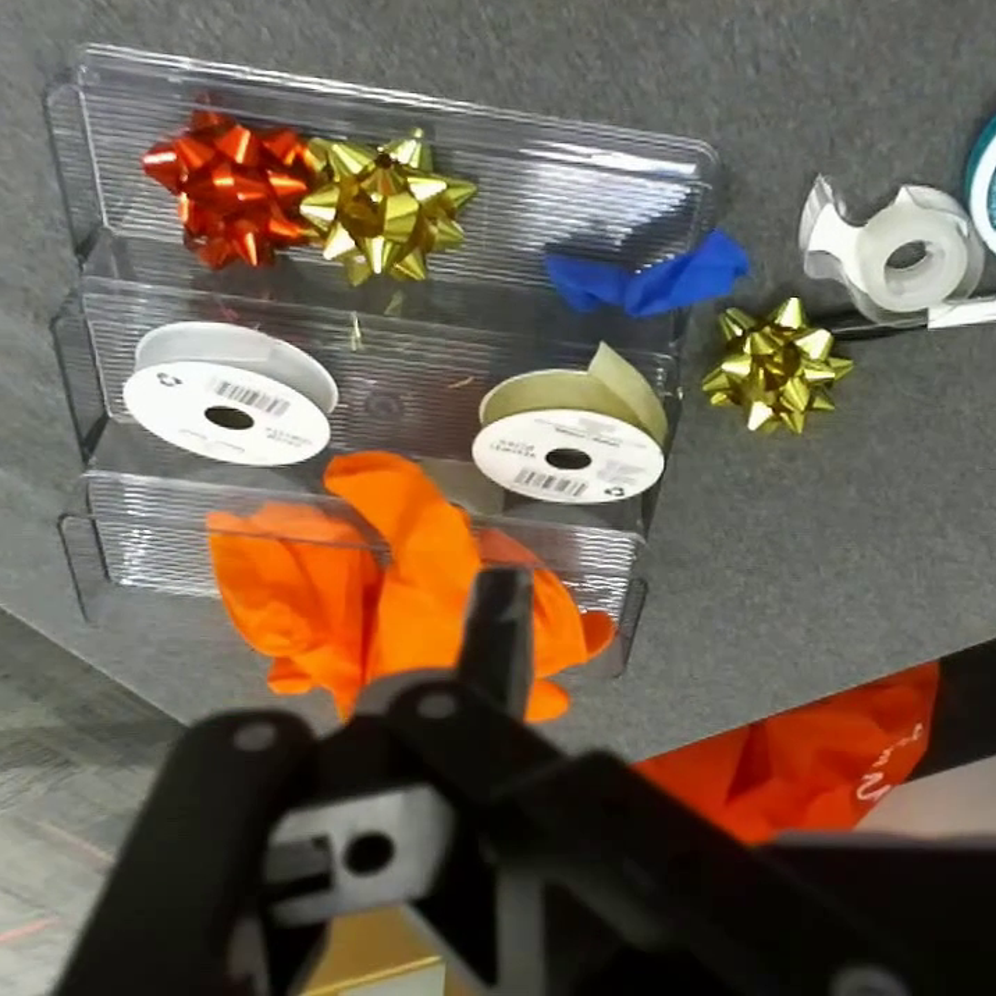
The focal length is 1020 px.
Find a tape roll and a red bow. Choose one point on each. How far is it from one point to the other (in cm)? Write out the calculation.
Tape roll: at (230, 392), depth ≈ 41.3 cm
Red bow: at (230, 170), depth ≈ 40.1 cm
Gap across the image ≈ 8.6 cm
Depth gap = 41.3 - 40.1 = 1.2 cm
Straight-line distance = sqrt(gap across the image^2 + depth gap^2) = sqrt(8.6^2 + 1.2^2) = 8.7 cm
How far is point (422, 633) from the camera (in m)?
0.414
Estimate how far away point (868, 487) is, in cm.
55.0
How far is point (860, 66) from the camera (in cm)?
39.8
